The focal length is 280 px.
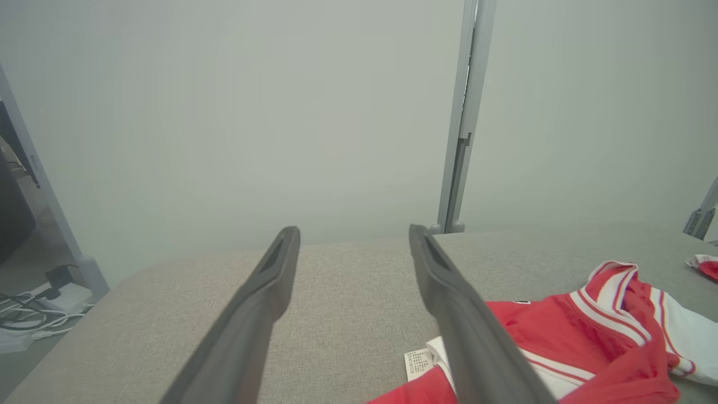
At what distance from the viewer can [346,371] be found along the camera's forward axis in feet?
0.838

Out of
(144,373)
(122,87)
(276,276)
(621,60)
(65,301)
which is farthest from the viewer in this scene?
(65,301)

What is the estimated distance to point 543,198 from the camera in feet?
2.717

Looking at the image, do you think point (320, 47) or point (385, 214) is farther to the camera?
point (385, 214)

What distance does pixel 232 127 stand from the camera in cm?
62.3

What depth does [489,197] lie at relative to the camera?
2.652ft

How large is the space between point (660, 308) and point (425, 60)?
1.970 feet

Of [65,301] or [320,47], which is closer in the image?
[320,47]

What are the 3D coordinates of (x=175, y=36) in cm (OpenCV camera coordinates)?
(-36.9, -35.8, 53.4)

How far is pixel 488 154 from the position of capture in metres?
0.747

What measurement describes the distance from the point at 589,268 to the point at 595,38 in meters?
0.624

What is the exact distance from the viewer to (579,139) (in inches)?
29.87

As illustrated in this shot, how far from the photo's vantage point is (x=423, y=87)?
25.55 inches

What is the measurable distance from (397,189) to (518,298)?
458 millimetres

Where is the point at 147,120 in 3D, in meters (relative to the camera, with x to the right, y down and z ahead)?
(-0.466, -0.205, 0.588)

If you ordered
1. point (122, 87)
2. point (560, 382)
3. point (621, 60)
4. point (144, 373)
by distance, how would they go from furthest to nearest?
1. point (621, 60)
2. point (122, 87)
3. point (144, 373)
4. point (560, 382)

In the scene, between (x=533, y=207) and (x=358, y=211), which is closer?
(x=358, y=211)

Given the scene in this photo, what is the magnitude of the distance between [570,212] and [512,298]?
2.381 feet

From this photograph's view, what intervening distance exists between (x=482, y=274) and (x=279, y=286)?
36.5 cm

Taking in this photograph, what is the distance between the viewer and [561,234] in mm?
500

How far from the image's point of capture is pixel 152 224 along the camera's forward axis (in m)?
0.686

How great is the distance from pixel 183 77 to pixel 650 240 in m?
0.969

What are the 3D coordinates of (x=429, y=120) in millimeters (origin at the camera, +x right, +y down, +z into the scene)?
(177, -233, 685)
